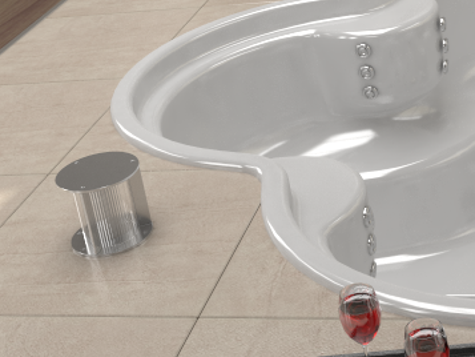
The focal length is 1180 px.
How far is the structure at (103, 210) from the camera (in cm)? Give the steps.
Endpoints: (93, 154), (117, 252)
Real size ≈ 18.1 cm
Apparent size = √((117 − 93)² + (252 − 154)²) = 101 px
Distance from the camera = focal length × real size ÷ apparent size = 1180 × 18.1 ÷ 101 = 211.5 cm
